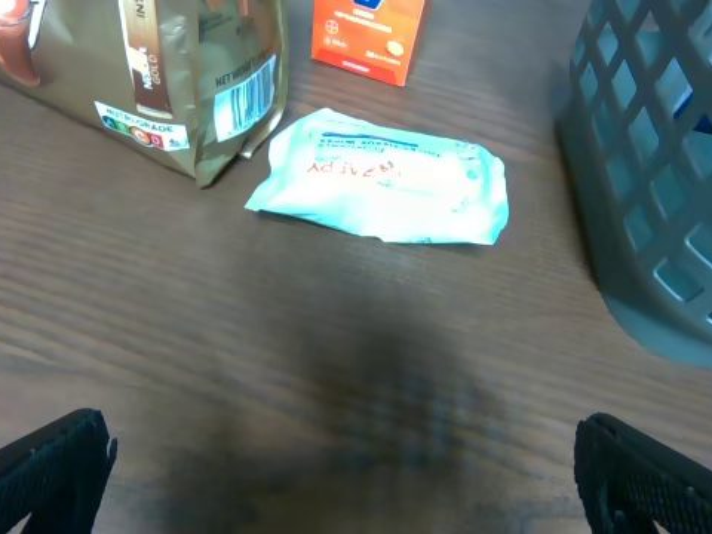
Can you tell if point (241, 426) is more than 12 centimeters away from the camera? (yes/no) yes
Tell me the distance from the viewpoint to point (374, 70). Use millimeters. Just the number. 323
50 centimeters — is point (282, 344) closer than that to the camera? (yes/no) yes
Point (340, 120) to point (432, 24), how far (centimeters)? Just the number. 17.9
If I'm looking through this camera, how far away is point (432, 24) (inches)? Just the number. 15.0
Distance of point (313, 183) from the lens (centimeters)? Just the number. 23.4
